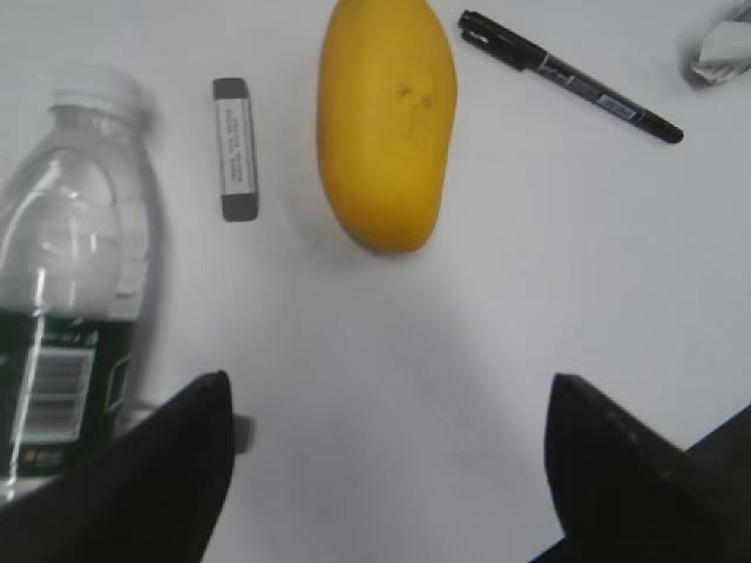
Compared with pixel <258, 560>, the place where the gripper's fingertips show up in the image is higher.
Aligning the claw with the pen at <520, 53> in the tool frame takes 7 centimeters to the right and 7 centimeters up.
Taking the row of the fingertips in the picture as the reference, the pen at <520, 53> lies above it.
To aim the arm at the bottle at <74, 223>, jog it 11 centimeters to the left and 1 centimeter up.
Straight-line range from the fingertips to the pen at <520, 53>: 24 centimeters.
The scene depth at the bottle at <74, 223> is 21 centimeters.
